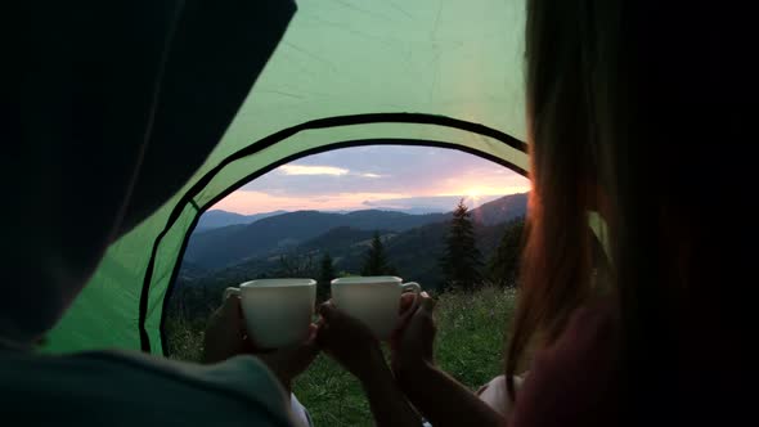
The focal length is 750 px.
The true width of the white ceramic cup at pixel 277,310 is 0.084 m.
